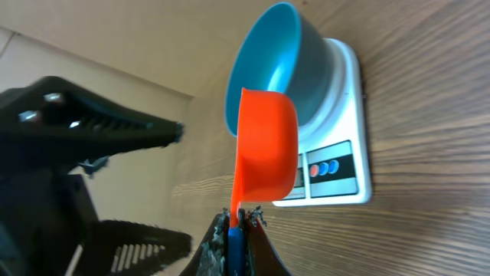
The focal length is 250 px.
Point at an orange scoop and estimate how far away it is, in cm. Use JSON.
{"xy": [266, 165], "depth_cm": 11.0}
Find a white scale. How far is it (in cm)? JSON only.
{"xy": [332, 182], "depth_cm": 26.7}
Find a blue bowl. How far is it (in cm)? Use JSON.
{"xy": [285, 54], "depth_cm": 35.3}
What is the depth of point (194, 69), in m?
0.833
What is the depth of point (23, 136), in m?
0.095
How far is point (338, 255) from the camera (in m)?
0.257
